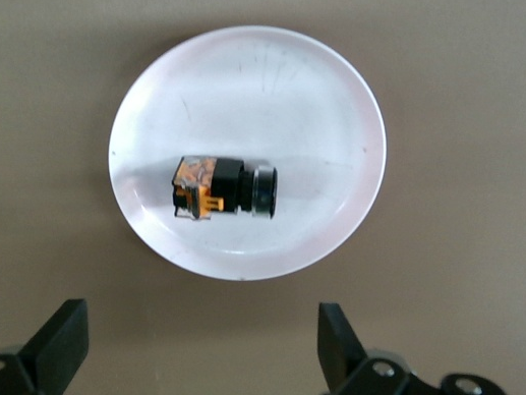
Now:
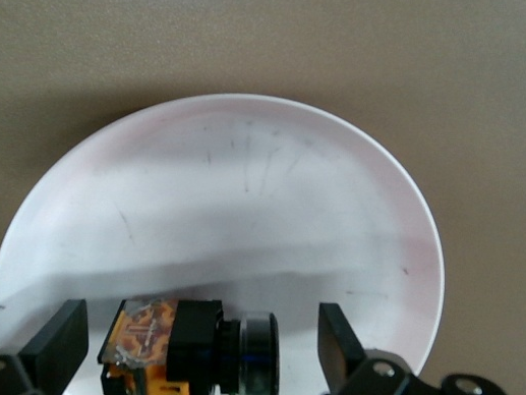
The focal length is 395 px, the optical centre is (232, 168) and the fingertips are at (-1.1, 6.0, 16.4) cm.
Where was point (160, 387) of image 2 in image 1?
[206, 200]
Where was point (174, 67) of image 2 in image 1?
[220, 6]
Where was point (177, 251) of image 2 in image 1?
[217, 128]
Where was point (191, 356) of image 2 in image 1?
[225, 184]
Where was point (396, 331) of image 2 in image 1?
[355, 190]
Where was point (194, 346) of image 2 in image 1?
[227, 179]
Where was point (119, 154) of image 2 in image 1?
[184, 63]
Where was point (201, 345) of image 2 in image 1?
[231, 179]
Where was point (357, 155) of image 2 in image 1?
[337, 71]
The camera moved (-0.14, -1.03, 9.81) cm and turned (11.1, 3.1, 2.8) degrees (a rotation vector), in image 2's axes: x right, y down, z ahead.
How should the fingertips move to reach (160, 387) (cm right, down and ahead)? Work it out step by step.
In image 1: (206, 200)
Lens distortion: small
Without the rotation = (206, 200) rotated by (-11.1, -3.1, -2.8) degrees = (187, 281)
Shift in y = 281 − 387 = -106 px
Pixels from centre = 281 − 168 = 113 px
Depth = (focal length × move down − pixels from centre × move ahead) ÷ shift = (395 × (-1.03) − 113 × 9.81) ÷ (-106) = (-406.85 − 1108.53) ÷ (-106) = -1515.38 ÷ (-106) = 14.3 cm
Right of the camera = (x − centre x) × depth ÷ focal length = (160 − 232) × 14.3 ÷ 395 = -2.6 cm
Down from the camera = (y − centre y) × depth ÷ focal length = (387 − 168) × 14.3 ÷ 395 = 7.9 cm
From the fingertips = (right, down, depth) − fingertips = (-2.6, 7.9, 14.3) − (-1.1, 6.0, 16.4) = (-1.5, 1.9, -2.1) cm
Between the fingers? maybe
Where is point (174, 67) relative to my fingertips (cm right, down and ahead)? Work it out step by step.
In image 1: (220, 6)
Lens distortion: small
Without the rotation = (220, 6) rotated by (-11.1, -3.1, -2.8) degrees = (194, 91)
Shift in y = 91 − 67 = 24 px
Pixels from centre = 91 − 168 = -77 px
Depth = (focal length × move down − pixels from centre × move ahead) ÷ shift = (395 × (-1.03) − (-77) × 9.81) ÷ 24 = (-406.85 − (-755.37)) ÷ 24 = 348.52 ÷ 24 = 14.5 cm
Right of the camera = (x − centre x) × depth ÷ focal length = (174 − 232) × 14.5 ÷ 395 = -2.1 cm
Down from the camera = (y − centre y) × depth ÷ focal length = (67 − 168) × 14.5 ÷ 395 = -3.7 cm
From the fingertips = (right, down, depth) − fingertips = (-2.1, -3.7, 14.5) − (-1.1, 6.0, 16.4) = (-1.0, -9.7, -1.9) cm
Between the fingers? no
